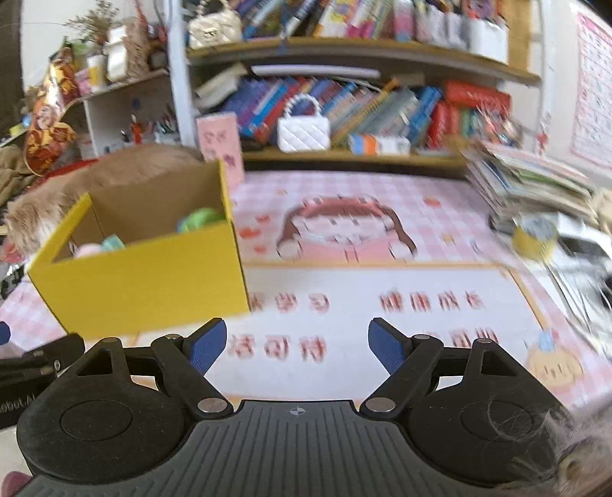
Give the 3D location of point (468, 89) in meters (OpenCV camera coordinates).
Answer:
(0.466, -0.444, 0.571)

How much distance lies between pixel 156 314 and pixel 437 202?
1.740 feet

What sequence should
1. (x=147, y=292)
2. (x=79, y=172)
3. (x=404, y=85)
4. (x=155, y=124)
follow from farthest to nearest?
(x=155, y=124) > (x=404, y=85) > (x=79, y=172) > (x=147, y=292)

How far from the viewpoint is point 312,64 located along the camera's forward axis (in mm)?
620

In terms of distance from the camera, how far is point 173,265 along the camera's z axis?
0.814 feet

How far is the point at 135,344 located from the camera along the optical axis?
0.273m

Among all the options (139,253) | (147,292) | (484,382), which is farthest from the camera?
(147,292)

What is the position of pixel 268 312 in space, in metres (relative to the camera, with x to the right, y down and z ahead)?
(-0.031, 0.066, 0.312)

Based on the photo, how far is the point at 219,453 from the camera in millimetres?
41

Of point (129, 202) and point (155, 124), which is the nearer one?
point (129, 202)

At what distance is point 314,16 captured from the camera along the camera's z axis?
1.681 ft

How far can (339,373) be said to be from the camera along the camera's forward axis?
245 mm

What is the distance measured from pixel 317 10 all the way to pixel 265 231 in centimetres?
56.4

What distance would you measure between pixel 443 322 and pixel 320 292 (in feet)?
0.491

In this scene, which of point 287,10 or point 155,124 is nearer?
point 287,10

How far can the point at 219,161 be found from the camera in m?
0.400

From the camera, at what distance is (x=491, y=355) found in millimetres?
71

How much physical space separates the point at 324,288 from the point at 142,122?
35.03 inches

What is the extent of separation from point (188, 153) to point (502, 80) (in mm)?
996

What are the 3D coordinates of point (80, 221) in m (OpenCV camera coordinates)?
(-0.314, -0.047, 0.327)

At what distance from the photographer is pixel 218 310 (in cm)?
29.6

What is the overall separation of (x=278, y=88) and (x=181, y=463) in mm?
753

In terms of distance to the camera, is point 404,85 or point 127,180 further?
point 404,85
